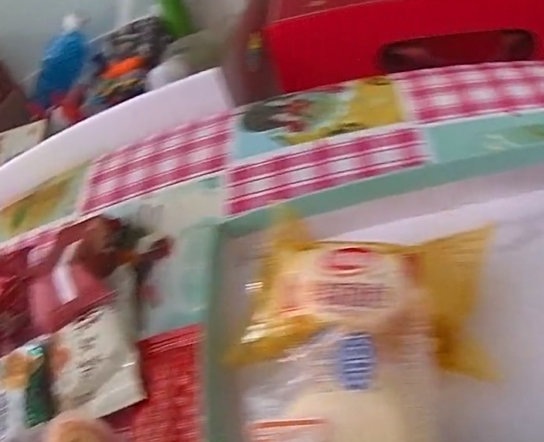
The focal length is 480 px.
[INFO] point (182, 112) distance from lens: 0.400 m
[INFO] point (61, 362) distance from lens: 0.241 m
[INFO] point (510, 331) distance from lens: 0.180 m
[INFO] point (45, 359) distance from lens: 0.246 m
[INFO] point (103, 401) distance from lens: 0.221 m
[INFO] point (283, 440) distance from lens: 0.135 m
